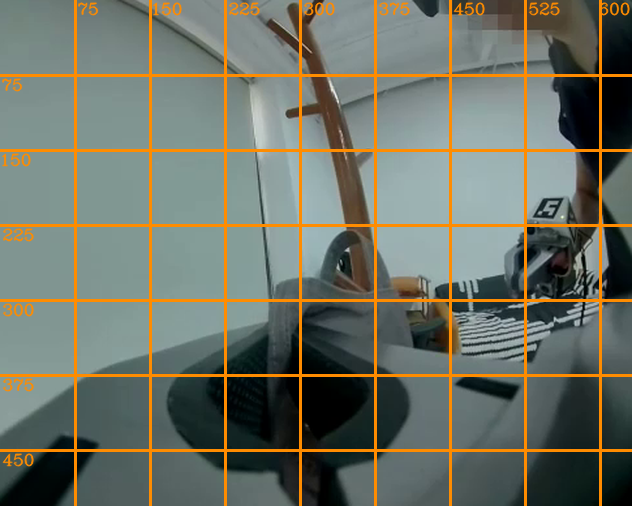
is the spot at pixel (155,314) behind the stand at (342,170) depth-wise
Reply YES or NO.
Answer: YES
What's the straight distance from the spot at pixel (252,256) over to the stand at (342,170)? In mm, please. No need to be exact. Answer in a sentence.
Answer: Going straight from the spot at pixel (252,256) to the stand at (342,170) covers 1012 millimeters.
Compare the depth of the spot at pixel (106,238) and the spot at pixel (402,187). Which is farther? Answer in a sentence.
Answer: Of the spot at pixel (106,238) and the spot at pixel (402,187), the one farther from the camera is the spot at pixel (402,187).
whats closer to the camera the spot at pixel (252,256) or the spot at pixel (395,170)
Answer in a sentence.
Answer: Checking the spot at pixel (252,256) against the spot at pixel (395,170), the one with less depth is the spot at pixel (252,256).
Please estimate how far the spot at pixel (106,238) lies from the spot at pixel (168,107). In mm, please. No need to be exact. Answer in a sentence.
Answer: The Euclidean distance from the spot at pixel (106,238) to the spot at pixel (168,107) measures 685 millimeters.
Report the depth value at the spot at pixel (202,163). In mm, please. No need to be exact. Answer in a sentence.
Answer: From the viewpoint of this photo, the spot at pixel (202,163) is 822 millimeters away.
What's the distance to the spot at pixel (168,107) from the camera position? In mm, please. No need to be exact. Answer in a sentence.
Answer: Along the camera's viewing axis, the spot at pixel (168,107) is 607 millimeters out.
